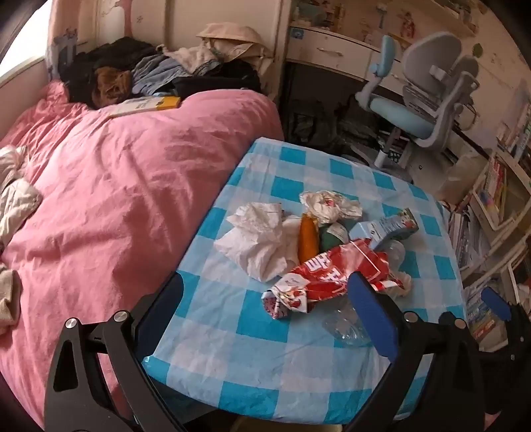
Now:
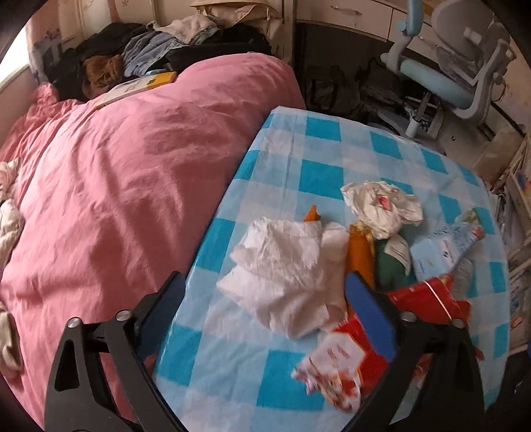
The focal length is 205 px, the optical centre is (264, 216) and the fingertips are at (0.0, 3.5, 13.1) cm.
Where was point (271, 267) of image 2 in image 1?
[250, 224]
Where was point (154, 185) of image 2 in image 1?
[172, 181]
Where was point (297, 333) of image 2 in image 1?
[265, 277]
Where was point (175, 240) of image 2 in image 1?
[185, 217]
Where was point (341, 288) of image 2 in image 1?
[295, 250]
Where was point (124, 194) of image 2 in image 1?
[150, 183]
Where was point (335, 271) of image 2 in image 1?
[291, 240]
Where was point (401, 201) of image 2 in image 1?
[346, 205]
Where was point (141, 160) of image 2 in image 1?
[162, 163]
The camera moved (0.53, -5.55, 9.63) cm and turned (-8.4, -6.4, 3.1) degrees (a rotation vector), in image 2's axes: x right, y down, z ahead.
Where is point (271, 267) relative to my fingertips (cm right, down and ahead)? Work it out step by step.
Match in image 1: (250, 224)
Lens distortion: small
Without the rotation = (250, 224) rotated by (8.4, 6.4, -3.1) degrees = (273, 194)
Disparity in y = 194 - 267 = -73 px
Pixels from centre = 194 - 216 = -22 px
Depth = (focal length × move down - pixels from centre × move ahead) / disparity = (205 × (-5.55) - (-22) × 9.63) / (-73) = (-1137.75 - (-211.86)) / (-73) = -925.89 / (-73) = 12.7 cm
Right of the camera = (x - centre x) × depth / focal length = (271 - 264) × 12.7 / 205 = 0.4 cm
Down from the camera = (y - centre y) × depth / focal length = (267 - 216) × 12.7 / 205 = 3.2 cm
From the fingertips = (right, down, depth) - fingertips = (0.4, 3.2, 12.7) - (0.0, 3.5, 13.1) = (0.4, -0.3, -0.4) cm
Between the fingers? yes
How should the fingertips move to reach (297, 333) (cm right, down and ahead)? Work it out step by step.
Match in image 1: (265, 277)
Lens distortion: too large to triangulate
Depth ≈ 13.7 cm
Right of the camera ≈ 2.5 cm
Down from the camera ≈ 9.0 cm
From the fingertips = (right, down, depth) - fingertips = (2.5, 9.0, 13.7) - (0.0, 3.5, 13.1) = (2.5, 5.5, 0.6) cm
Between the fingers? no
